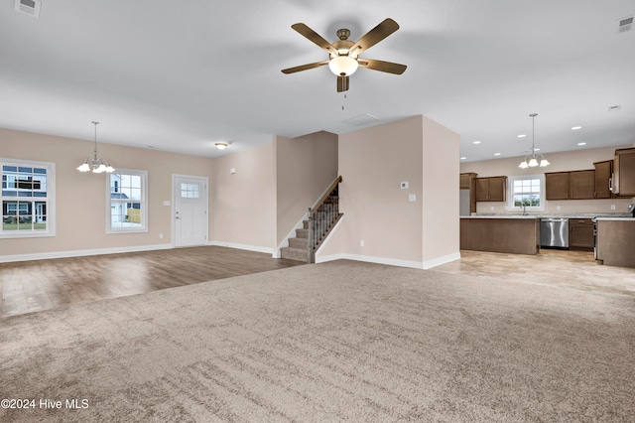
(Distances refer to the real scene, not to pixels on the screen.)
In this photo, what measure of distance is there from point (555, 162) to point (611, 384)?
8.87 metres

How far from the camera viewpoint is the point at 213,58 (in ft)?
11.1

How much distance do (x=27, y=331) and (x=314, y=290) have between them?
273cm

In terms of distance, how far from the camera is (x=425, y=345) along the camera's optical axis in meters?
2.31

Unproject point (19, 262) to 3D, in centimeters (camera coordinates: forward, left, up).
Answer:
(608, 588, -101)

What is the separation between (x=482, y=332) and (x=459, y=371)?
79 centimetres

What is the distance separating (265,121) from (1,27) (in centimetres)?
354

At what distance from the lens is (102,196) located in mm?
7312

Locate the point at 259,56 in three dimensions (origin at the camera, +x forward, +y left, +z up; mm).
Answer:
(3350, 630, 1686)

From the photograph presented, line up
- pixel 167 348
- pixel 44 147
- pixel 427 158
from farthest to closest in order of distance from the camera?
pixel 44 147 > pixel 427 158 > pixel 167 348

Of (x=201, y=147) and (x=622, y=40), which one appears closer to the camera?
(x=622, y=40)

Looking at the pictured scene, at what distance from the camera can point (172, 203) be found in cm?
851

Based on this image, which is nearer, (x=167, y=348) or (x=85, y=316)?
(x=167, y=348)

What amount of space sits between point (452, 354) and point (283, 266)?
12.6ft

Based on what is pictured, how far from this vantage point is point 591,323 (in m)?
2.77

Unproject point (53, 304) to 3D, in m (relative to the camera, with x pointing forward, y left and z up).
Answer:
(3.36, 2.88, -1.01)

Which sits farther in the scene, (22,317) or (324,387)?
(22,317)

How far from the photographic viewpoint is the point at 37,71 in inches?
145

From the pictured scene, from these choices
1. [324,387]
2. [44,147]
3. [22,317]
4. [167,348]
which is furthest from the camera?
[44,147]

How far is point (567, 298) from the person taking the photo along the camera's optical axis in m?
3.55

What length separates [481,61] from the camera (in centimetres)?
345

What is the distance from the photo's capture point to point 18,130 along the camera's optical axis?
626cm

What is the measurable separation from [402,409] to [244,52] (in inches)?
134
